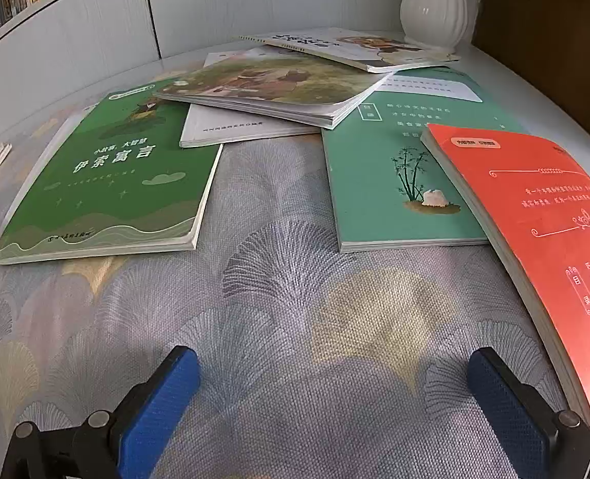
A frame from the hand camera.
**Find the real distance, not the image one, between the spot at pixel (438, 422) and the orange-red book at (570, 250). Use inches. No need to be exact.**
4 in

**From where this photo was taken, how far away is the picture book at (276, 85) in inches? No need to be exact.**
Looks like 9 in.

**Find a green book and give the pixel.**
(112, 179)

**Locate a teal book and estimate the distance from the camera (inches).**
(390, 173), 6 in

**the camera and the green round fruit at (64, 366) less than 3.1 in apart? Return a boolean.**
This image doesn't seem to have a green round fruit in it.

